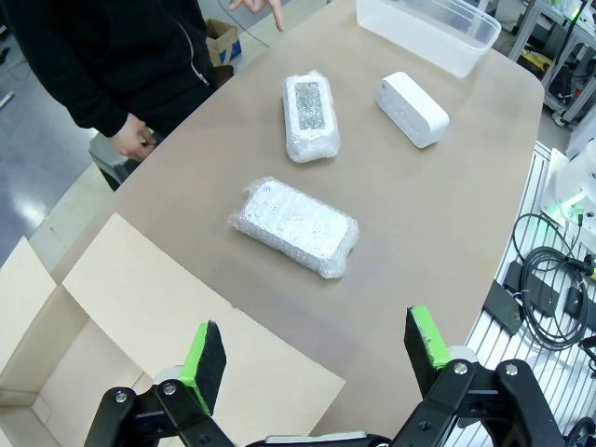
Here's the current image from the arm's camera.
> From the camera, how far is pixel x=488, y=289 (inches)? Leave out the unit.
18.0
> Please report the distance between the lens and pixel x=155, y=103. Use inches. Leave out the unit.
25.1
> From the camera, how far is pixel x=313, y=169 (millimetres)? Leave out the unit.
540
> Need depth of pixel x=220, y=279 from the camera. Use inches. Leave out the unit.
18.4
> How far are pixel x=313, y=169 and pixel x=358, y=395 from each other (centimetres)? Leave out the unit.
35.0
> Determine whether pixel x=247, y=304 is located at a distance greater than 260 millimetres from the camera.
yep
